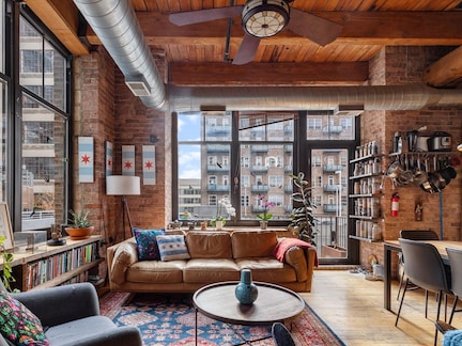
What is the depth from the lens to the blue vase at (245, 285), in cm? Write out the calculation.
Opposite edges: (246, 268), (246, 306)
Actual size parallel to the image plane ~ 27.8 cm
Apparent size = 306 - 268 = 38 px
Focal length ~ 310 px
Distance = focal length * actual size / apparent size = 310 * 27.8 / 38 = 226.8 cm
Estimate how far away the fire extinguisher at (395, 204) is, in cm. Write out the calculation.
Opposite edges: (395, 192), (394, 216)
Actual size parallel to the image plane ~ 34.9 cm
Apparent size = sqrt((395 - 394)**2 + (216 - 192)**2) = 24 px
Distance = focal length * actual size / apparent size = 310 * 34.9 / 24 = 450.8 cm
